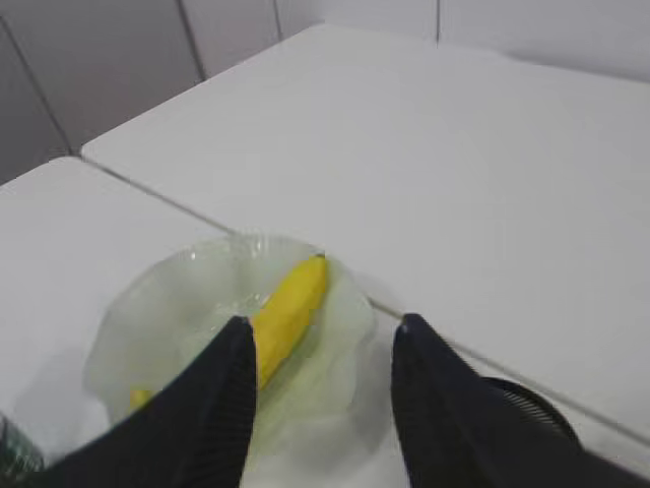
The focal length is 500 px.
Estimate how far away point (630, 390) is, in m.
0.374
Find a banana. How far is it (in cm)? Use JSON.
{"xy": [280, 324], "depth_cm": 40.4}
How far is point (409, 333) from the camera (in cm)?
10.5
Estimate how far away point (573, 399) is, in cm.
37.4
